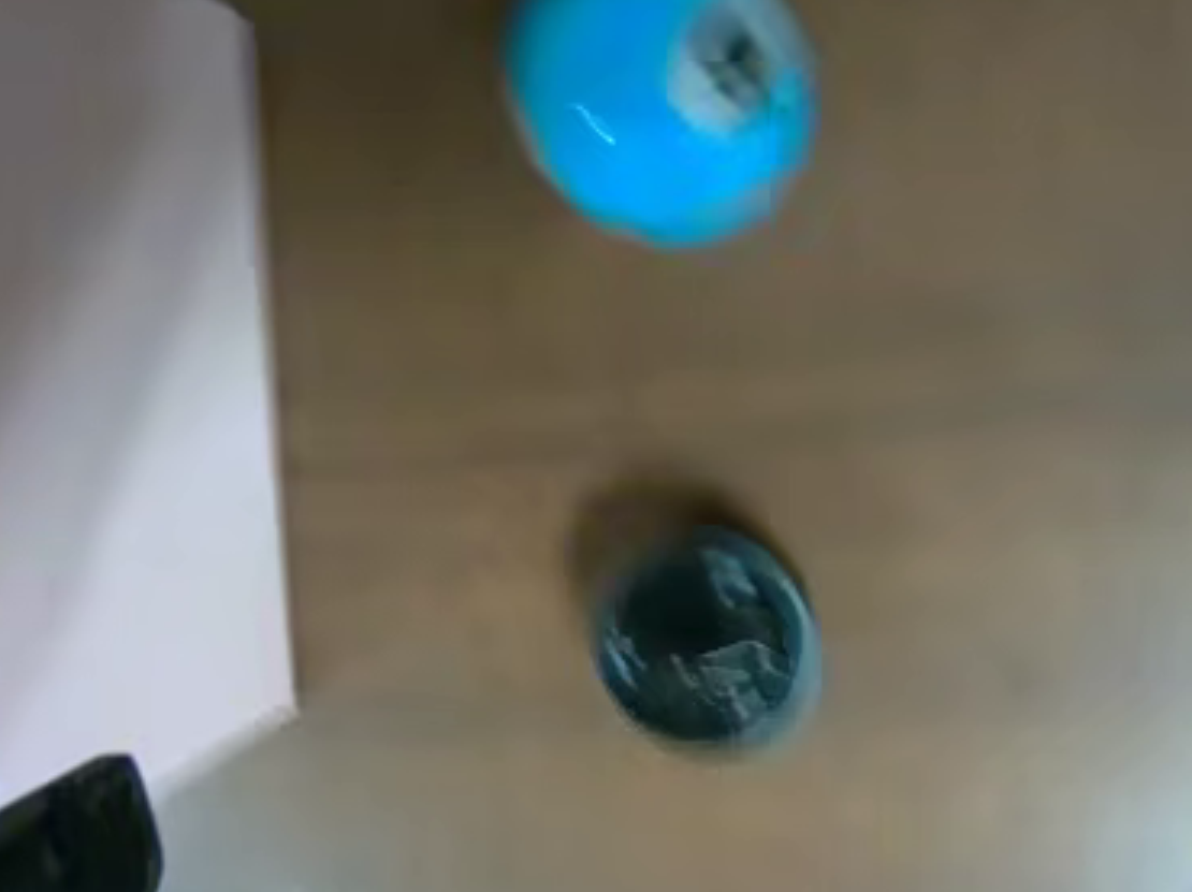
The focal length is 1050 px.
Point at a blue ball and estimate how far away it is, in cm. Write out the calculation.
Location: (655, 53)
Edges: (532, 154), (790, 15)
Apparent size = √((790 − 532)² + (154 − 15)²) = 293 px
Physical size ≈ 5.8 cm
Depth = focal length × physical size ÷ apparent size = 1050 × 5.8 ÷ 293 = 20.8 cm
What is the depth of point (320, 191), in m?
0.275
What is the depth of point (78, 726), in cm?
21.5
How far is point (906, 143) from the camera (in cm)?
24.1
